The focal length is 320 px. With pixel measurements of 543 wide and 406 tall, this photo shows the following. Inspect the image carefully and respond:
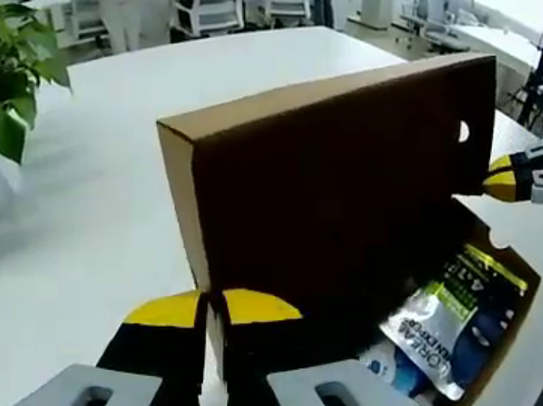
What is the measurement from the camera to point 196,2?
213.1 cm

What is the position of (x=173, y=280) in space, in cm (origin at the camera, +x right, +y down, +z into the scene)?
(-10.1, 8.6, 32.4)

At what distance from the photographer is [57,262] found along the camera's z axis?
1.021 feet

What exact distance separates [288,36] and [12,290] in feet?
3.487

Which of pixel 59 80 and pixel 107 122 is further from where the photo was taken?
pixel 107 122

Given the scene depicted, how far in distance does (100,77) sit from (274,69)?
453mm

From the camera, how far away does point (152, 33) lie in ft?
8.400

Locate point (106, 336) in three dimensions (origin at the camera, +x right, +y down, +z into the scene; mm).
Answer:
(-154, 139, 265)

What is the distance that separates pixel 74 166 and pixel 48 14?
2.850m

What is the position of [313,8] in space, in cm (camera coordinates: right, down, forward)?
(59.3, -226.7, 327.1)

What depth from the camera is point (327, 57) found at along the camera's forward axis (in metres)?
0.859

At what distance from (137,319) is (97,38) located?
3.195 metres

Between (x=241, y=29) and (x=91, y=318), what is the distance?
9.510 feet

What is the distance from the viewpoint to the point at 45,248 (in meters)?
0.320

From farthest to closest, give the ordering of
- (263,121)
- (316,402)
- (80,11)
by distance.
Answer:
(80,11)
(263,121)
(316,402)

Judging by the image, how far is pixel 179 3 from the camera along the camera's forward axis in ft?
7.566

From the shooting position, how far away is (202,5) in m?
2.191

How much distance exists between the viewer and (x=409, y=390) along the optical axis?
22.1 centimetres

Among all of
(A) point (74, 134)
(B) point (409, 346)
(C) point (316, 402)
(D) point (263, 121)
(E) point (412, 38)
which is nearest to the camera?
(C) point (316, 402)

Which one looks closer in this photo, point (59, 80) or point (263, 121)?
point (263, 121)

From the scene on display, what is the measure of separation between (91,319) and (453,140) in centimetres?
39.6

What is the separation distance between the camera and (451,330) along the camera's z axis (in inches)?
9.17

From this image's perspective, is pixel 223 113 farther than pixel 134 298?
No
